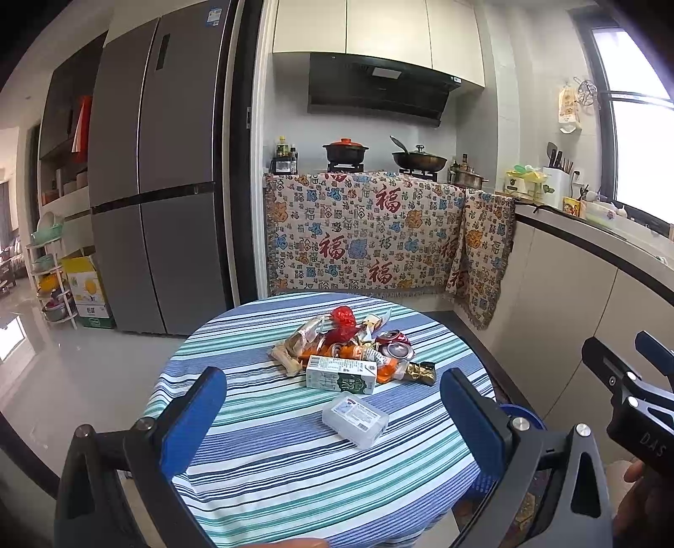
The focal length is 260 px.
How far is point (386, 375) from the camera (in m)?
0.43
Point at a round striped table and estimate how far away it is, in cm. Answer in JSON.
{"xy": [270, 460], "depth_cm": 27.8}
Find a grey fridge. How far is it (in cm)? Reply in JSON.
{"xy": [156, 190], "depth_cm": 86.7}
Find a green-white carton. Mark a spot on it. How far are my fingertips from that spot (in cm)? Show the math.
Where the fingertips would meet: at (331, 357), depth ≈ 13.1 cm
Green-white carton: at (340, 374), depth ≈ 39.2 cm
Forward = object depth - fingertip depth = 39.2 - 13.1 = 26.1 cm
Right of the fingertips ≈ 1.4 cm
Down from the fingertips ≈ 9.9 cm
Straight-line distance = √(forward² + right² + down²) = √(26.1² + 1.4² + 9.9²) = 27.9 cm
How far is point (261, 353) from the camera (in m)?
0.49
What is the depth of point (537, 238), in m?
0.70
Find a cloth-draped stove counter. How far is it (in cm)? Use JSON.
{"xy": [362, 236], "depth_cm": 110.1}
